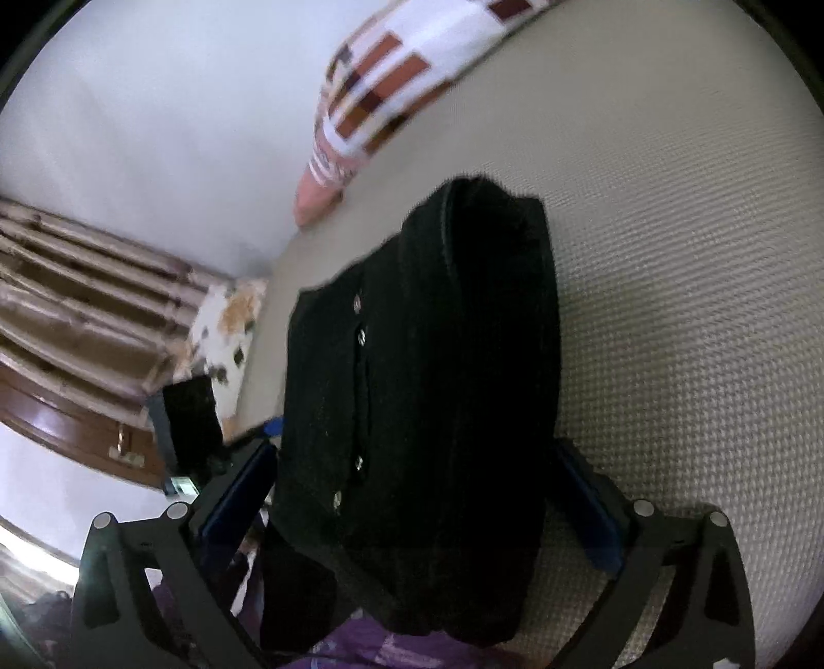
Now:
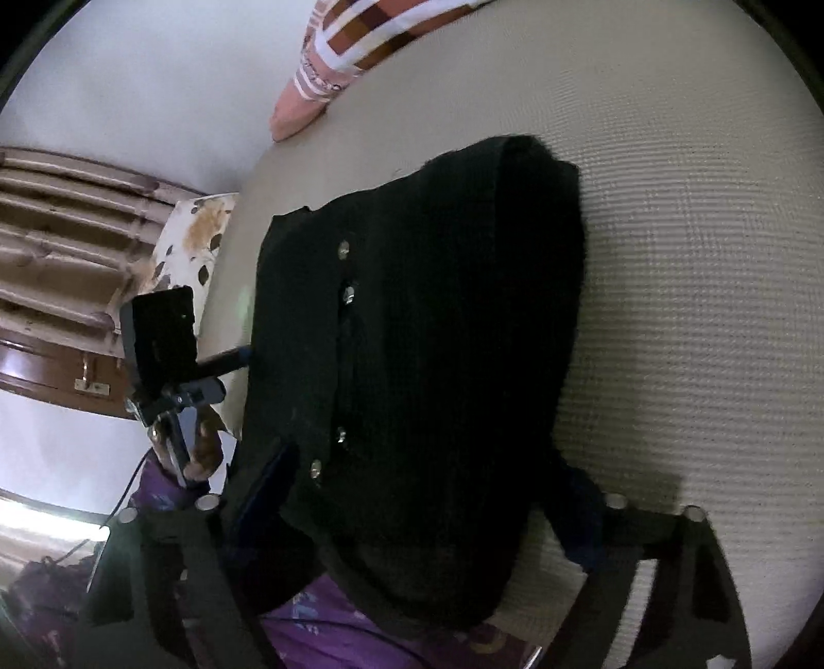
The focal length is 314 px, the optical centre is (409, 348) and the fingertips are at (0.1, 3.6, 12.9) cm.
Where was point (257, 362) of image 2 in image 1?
[288, 425]
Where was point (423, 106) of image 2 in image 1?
[418, 182]
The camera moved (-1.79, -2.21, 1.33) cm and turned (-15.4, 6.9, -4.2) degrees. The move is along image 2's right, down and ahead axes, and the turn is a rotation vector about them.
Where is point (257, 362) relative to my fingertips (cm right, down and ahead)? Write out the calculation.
Match in image 1: (288, 425)
Lens distortion: too large to triangulate
Depth by eye ≈ 22.5 cm
Right of the camera ≈ -11.9 cm
Down from the camera ≈ 1.1 cm
Offset = (right, down, depth) − fingertips = (-11.9, 1.1, 22.5) − (0.1, 3.6, 12.9) = (-12.0, -2.5, 9.6) cm
Between the fingers? no
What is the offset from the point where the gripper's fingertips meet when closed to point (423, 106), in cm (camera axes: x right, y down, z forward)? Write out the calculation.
Match in image 1: (418, 182)
Lens distortion: too large to triangulate
Depth by eye ≈ 18.9 cm
Right of the camera ≈ 1.1 cm
Down from the camera ≈ -18.7 cm
Offset = (right, down, depth) − fingertips = (1.1, -18.7, 18.9) − (0.1, 3.6, 12.9) = (1.0, -22.3, 6.0) cm
Between the fingers? no
